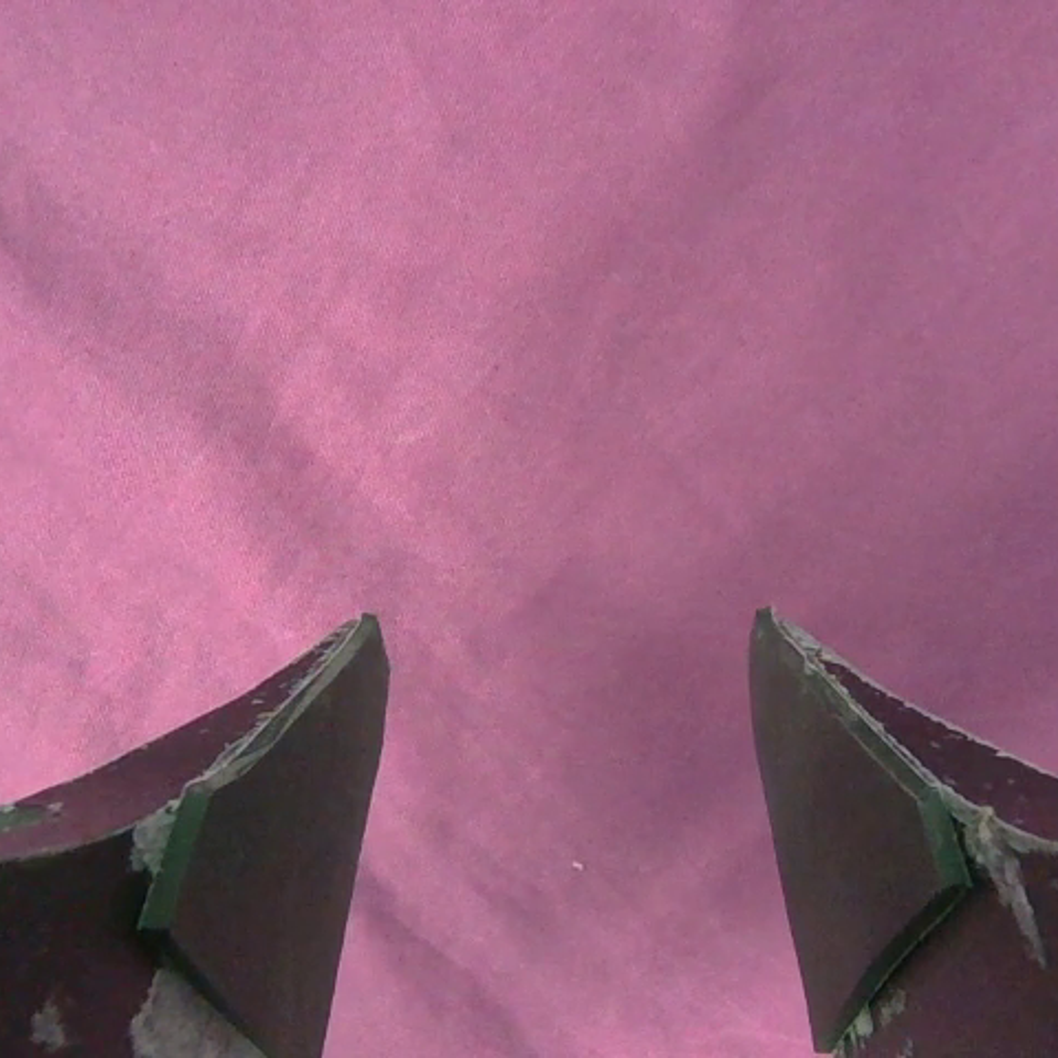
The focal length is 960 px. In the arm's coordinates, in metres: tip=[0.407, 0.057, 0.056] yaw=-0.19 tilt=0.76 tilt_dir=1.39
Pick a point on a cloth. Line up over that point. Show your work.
Cloth: pixel (556, 329)
Spot straight below the gripper: (569, 586)
Offset right in the picture ≈ -0.003 m
Offset up in the picture ≈ 0.051 m
Picture right, in the arm's axes = (cos(yaw), sin(yaw)) = (cos(-0.19), sin(-0.19)) = (0.982, -0.189)
Picture up, in the arm's axes = (-sin(yaw), cos(yaw)) = (0.189, 0.982)
Move = offset right × picture right + offset up × picture up = -0.003 × (0.982, -0.189) + 0.051 × (0.189, 0.982) = (0.007, 0.051) m
New position = tip + move = (0.407, 0.057) + (0.007, 0.051) = (0.414, 0.108) m
Length of the move = √(0.007² + 0.051²) = 0.051 m
Lined up before moving (within 0.02 m)? 0.051 ≥ 0.02, so no
